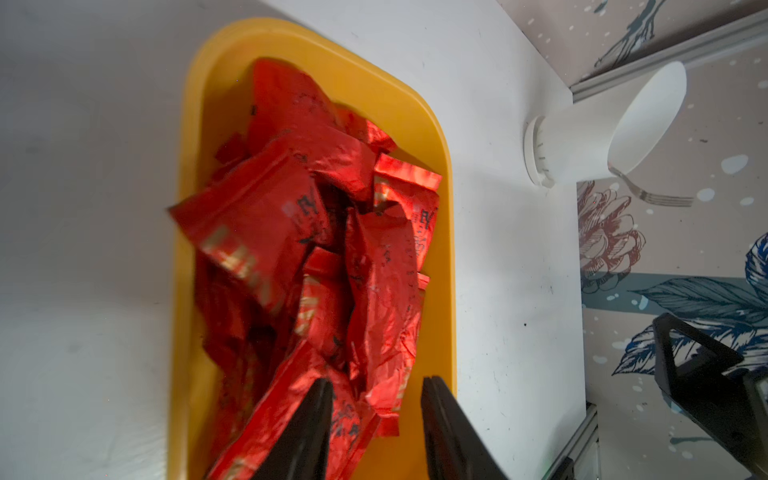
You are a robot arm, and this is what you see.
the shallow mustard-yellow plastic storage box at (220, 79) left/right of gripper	Left
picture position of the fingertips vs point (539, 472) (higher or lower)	Higher
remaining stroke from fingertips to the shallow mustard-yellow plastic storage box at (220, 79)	2.7 in
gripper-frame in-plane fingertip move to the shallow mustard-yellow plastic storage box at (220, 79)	Left 2.7 in / up 3.6 in
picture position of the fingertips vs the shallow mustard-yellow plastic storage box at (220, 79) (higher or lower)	Lower
